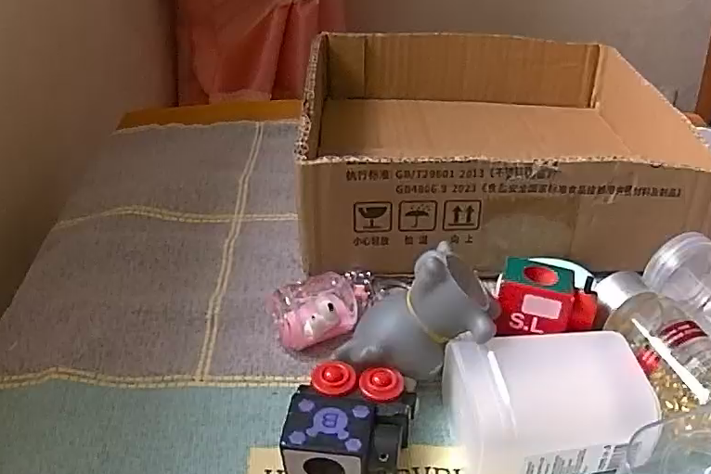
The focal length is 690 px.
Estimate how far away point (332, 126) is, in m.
0.523
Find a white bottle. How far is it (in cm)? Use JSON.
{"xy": [546, 407], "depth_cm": 27.3}
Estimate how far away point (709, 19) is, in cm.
114.5
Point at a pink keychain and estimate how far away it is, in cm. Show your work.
Location: (314, 311)
Endpoints: (275, 324), (372, 291)
Span in the image = sqrt((372 - 275)^2 + (324 - 291)^2) = 102 px
Physical span ≈ 5.4 cm
Distance = focal length * physical span / span in the image = 690 * 5.4 / 102 = 36.5 cm
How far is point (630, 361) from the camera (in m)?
0.294
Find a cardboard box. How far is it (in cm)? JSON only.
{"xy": [524, 176], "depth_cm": 35.7}
